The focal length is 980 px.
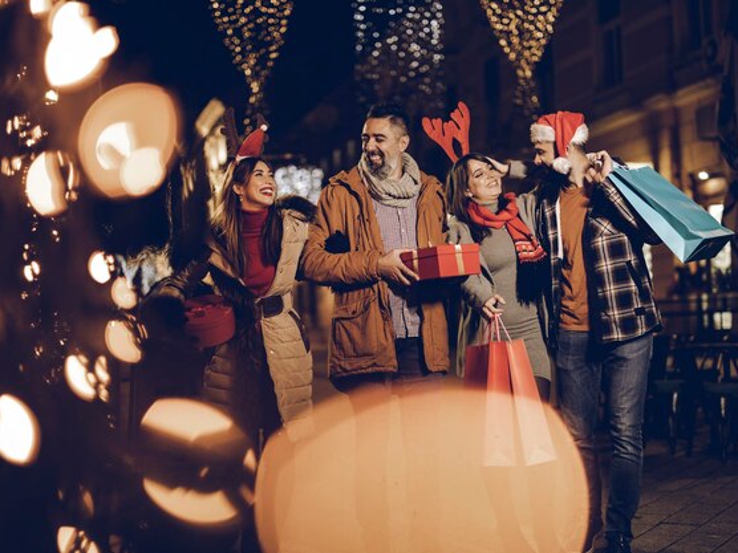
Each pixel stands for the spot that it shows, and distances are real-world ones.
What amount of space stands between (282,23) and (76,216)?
250 inches

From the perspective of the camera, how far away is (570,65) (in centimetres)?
2335

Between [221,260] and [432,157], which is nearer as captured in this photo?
[221,260]

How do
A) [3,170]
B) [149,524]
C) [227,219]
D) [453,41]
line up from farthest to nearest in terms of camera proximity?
[453,41] → [227,219] → [149,524] → [3,170]

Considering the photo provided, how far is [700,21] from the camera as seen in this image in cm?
1873

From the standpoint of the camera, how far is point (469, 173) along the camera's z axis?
15.4 feet

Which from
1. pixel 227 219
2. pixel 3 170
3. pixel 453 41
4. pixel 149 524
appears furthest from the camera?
pixel 453 41

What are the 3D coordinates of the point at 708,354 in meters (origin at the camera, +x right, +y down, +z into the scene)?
(2.73, 0.63, 7.90)

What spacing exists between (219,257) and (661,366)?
468 cm

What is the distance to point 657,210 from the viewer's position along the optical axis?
4.23 m

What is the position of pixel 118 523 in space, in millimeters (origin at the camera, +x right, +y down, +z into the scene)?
(-822, 811, 3229)

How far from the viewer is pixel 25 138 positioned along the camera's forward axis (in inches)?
111

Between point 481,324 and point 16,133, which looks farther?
point 481,324

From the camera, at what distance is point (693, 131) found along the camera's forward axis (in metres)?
18.9

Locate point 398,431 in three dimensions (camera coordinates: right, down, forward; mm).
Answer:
(149, 773, 4890)

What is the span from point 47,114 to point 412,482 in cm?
247

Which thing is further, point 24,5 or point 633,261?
point 633,261

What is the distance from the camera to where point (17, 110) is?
9.20 feet

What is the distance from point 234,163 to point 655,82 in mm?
16925

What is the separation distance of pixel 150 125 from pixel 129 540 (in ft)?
7.29

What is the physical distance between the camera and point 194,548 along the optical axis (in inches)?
162

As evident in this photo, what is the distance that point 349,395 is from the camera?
185 inches

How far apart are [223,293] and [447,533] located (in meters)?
1.66
